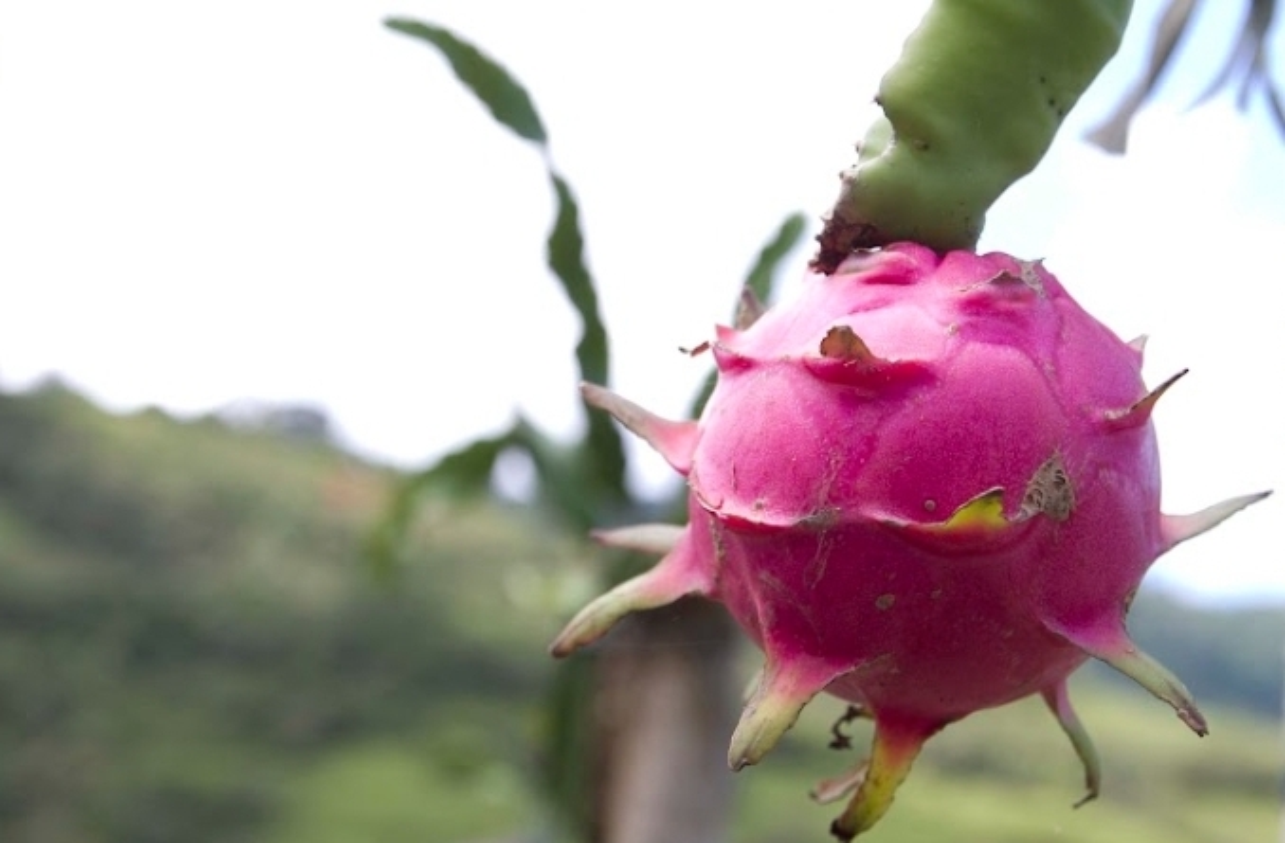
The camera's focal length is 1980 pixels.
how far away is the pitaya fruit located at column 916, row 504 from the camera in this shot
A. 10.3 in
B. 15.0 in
B. 15.0 in

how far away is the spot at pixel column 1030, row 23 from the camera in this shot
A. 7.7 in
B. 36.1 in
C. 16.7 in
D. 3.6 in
C. 16.7 in

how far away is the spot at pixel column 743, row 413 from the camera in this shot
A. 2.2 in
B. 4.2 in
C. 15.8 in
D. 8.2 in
C. 15.8 in

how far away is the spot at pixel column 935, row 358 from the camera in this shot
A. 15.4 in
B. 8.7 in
A. 15.4 in

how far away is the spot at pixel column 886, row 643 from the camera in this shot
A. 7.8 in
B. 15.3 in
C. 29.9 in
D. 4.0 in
B. 15.3 in

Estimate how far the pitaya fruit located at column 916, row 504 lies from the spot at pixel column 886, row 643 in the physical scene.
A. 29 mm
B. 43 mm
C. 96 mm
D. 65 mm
A. 29 mm

